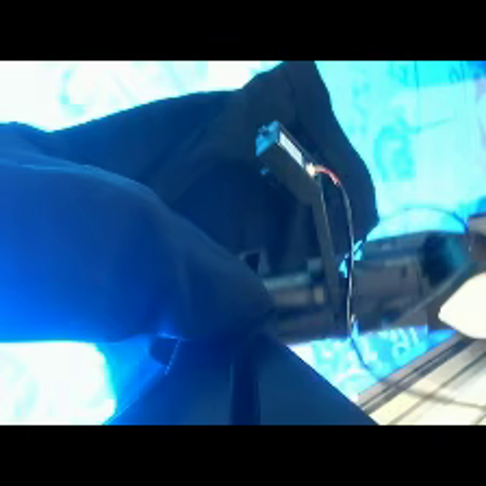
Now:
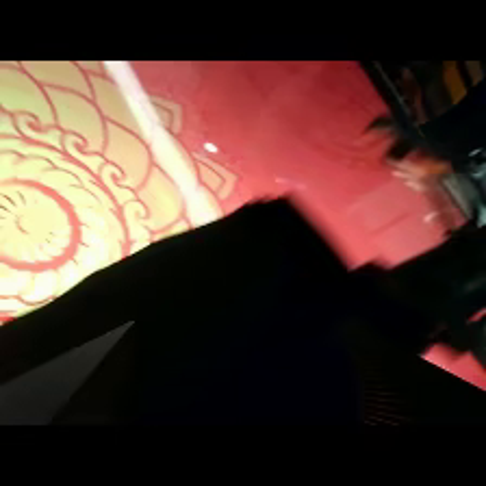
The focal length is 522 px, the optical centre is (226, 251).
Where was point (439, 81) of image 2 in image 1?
out of view
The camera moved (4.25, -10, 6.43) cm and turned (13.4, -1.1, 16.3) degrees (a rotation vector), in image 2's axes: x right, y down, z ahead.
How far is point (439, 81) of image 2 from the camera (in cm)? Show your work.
Match in image 1: out of view, so can't triangulate
Depth by eye ≈ 88.2 cm
